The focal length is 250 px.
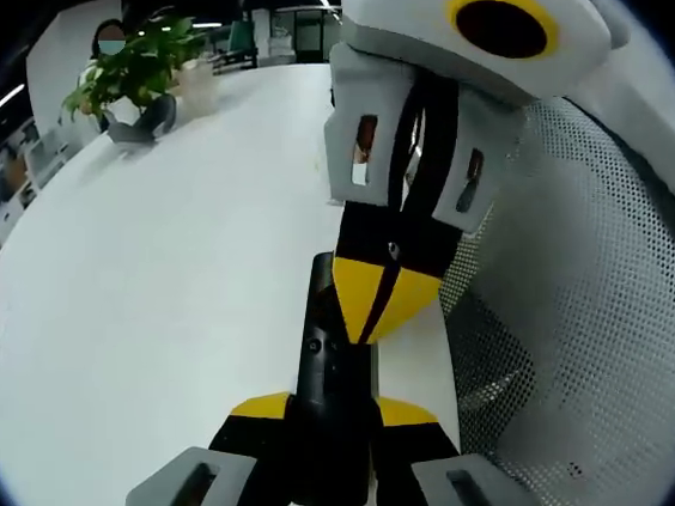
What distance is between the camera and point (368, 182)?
0.322ft

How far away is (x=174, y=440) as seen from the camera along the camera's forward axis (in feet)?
0.308

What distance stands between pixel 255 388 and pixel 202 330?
0.054 metres

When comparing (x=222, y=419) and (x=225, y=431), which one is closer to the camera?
(x=225, y=431)

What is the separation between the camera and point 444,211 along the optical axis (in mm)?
99

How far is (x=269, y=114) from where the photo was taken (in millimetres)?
425

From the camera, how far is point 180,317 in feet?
0.491

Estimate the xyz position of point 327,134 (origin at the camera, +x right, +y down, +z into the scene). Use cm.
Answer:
(-0.4, -4.7, 9.2)

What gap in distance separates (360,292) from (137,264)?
0.673 ft

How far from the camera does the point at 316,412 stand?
0.325ft

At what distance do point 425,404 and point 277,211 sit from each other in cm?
19.4

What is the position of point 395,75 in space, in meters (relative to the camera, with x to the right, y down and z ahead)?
(0.022, -0.069, 0.079)

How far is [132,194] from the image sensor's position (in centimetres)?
25.8

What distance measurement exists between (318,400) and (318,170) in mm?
234

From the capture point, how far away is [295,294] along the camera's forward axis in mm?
167

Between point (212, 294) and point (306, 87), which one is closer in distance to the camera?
point (212, 294)

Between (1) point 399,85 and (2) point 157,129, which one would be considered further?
(2) point 157,129

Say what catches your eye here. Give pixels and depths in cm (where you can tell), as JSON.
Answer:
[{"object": "green potted plant", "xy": [146, 73]}, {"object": "slim black plastic remote control", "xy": [326, 358], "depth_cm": 13.0}]
